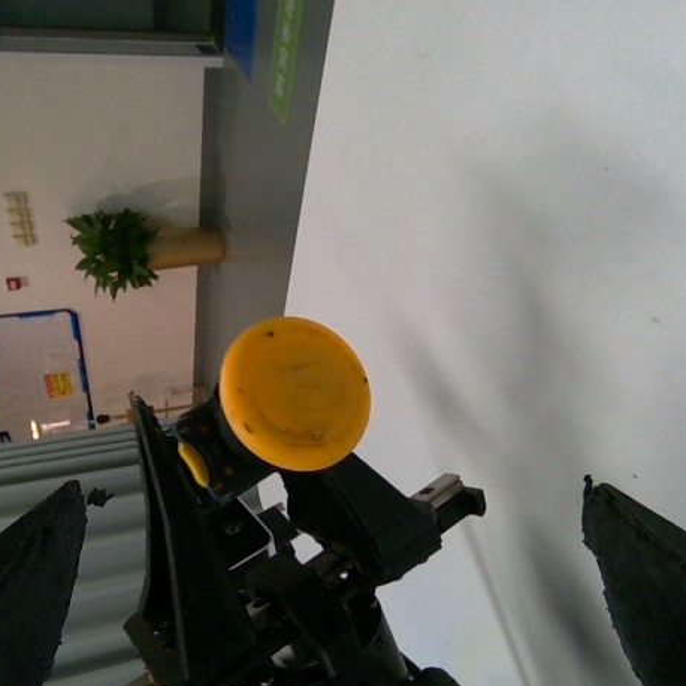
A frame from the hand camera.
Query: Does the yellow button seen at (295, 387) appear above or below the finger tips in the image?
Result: above
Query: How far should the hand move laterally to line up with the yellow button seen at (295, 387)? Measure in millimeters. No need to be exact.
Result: left: 3 millimeters
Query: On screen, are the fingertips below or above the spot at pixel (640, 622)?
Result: above
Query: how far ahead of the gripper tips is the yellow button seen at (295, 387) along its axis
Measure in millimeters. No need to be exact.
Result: 42 millimeters
